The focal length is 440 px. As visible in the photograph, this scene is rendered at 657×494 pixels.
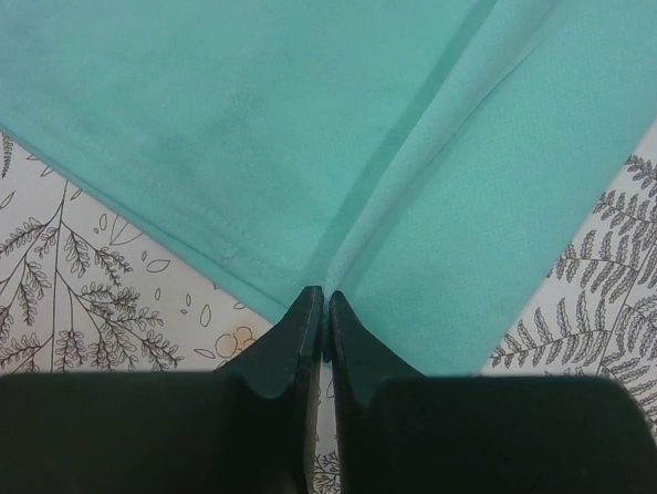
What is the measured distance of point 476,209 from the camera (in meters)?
0.161

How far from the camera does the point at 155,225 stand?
0.171 metres

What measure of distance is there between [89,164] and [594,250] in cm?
19.9

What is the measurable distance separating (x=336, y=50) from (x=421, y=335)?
0.370ft

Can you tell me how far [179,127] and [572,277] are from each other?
0.161 meters

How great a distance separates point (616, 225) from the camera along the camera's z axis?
0.161 metres

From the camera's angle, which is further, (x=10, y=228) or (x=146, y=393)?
(x=10, y=228)

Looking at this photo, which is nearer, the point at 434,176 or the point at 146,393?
the point at 146,393

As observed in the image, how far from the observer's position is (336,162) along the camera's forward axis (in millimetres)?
166

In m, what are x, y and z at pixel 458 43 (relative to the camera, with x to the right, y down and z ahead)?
(0.049, -0.076, 0.161)

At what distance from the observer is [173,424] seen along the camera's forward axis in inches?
1.23

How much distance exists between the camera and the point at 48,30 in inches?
6.81

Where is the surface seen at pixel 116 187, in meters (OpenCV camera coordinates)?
(-0.084, -0.024, 0.172)

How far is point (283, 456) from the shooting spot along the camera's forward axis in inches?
2.21

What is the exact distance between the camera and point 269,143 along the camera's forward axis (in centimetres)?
16.7

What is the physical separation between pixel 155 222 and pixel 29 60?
0.278ft

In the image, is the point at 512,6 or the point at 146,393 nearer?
the point at 146,393

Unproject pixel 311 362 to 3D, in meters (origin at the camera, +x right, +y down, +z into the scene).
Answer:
(-0.003, 0.022, 0.084)

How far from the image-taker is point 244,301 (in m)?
0.170

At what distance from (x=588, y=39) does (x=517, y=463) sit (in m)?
0.178

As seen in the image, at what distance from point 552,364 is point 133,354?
0.164m
